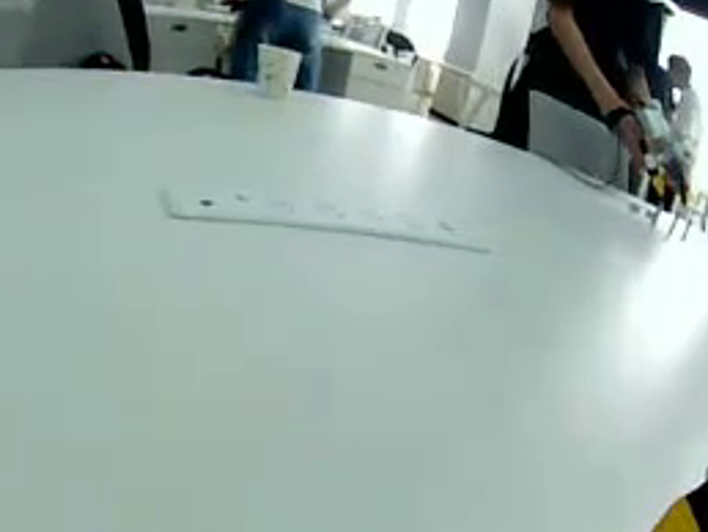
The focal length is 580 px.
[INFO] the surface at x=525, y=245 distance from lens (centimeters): 62
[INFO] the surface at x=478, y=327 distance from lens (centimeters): 40
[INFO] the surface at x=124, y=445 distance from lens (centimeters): 20
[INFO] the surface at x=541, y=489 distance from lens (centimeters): 27
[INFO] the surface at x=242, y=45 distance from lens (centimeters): 248
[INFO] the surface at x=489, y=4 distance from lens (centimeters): 547
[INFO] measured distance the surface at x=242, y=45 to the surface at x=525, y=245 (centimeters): 219
